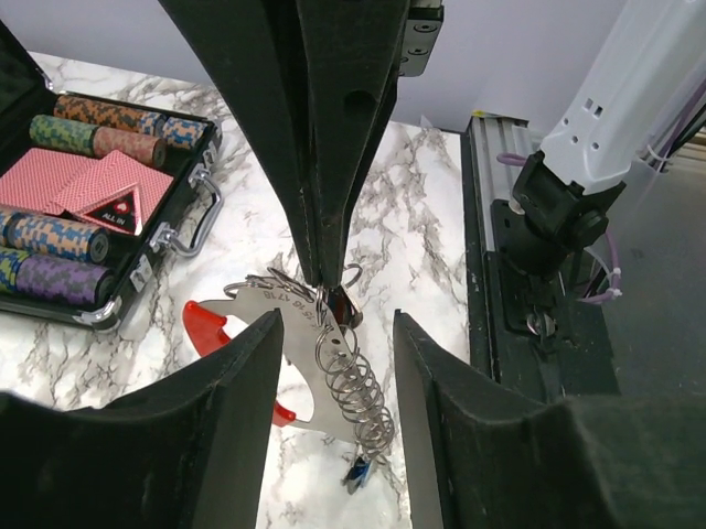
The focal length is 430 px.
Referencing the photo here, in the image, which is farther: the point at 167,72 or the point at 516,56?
the point at 167,72

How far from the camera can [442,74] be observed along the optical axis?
64.8cm

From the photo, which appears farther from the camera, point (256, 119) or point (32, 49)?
point (32, 49)

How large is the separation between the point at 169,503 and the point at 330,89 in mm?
87

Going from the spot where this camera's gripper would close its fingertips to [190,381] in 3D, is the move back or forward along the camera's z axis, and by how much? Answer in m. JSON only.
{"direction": "back", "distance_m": 0.062}

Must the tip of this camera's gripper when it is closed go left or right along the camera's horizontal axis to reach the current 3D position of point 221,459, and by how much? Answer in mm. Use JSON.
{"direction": "left", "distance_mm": 20}

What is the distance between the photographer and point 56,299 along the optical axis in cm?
36.1

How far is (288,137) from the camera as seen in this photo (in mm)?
112

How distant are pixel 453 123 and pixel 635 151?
0.39 meters

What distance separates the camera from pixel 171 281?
425 millimetres

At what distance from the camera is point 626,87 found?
12.16 inches

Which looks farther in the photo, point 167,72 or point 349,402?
point 167,72

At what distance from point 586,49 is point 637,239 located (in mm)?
276

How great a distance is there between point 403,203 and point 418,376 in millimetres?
462

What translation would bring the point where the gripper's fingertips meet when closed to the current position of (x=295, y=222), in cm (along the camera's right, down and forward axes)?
(-1.3, -3.4, -1.1)

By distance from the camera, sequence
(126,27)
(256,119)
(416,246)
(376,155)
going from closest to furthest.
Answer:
(256,119)
(416,246)
(376,155)
(126,27)

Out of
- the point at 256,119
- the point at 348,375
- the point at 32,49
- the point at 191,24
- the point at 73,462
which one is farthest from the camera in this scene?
the point at 32,49

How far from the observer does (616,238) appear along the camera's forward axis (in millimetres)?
555

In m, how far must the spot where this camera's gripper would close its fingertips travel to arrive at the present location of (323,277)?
0.02

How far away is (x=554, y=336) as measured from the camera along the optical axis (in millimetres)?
443

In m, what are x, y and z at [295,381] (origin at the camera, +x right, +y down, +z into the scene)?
(-0.054, 0.099, 0.380)

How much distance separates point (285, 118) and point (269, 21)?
2.5cm

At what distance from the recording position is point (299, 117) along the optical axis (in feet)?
0.36

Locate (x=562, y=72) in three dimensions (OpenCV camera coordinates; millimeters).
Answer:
(301, -289, 625)

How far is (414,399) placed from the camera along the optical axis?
0.10 meters

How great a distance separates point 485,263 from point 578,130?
0.19 meters

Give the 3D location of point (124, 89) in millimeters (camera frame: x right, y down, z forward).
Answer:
(-331, -257, 610)
